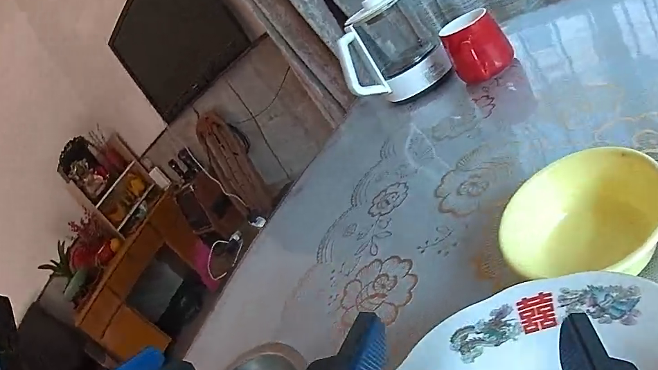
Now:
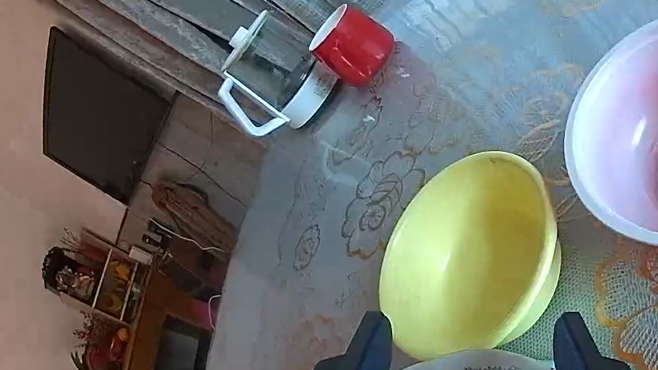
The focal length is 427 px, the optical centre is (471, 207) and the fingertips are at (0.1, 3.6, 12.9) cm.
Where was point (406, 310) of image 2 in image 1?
[523, 246]
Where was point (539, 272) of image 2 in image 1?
[650, 239]
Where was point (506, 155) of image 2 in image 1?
[636, 152]
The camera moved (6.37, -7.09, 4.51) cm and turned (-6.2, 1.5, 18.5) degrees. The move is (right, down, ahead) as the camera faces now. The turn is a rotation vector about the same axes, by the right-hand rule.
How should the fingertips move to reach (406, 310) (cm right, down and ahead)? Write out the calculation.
In image 1: (523, 246)
Lens distortion: small
Without the rotation = (523, 246) rotated by (6.2, -1.5, -18.5) degrees = (514, 184)
Shift in y = 184 - 310 = -126 px
Pixels from centre = 184 - 207 = -23 px
Depth = (focal length * move down - pixels from centre * move ahead) / shift = (427 * (-7.09) - (-23) * 4.51) / (-126) = (-3027.43 - (-103.73)) / (-126) = -2923.7 / (-126) = 23.2 cm
Right of the camera = (x - centre x) * depth / focal length = (406 - 471) * 23.2 / 427 = -3.5 cm
Down from the camera = (y - centre y) * depth / focal length = (310 - 207) * 23.2 / 427 = 5.6 cm
Offset = (right, down, depth) - fingertips = (-3.5, 5.6, 23.2) - (0.1, 3.6, 12.9) = (-3.6, 2.0, 10.3) cm
Between the fingers? no
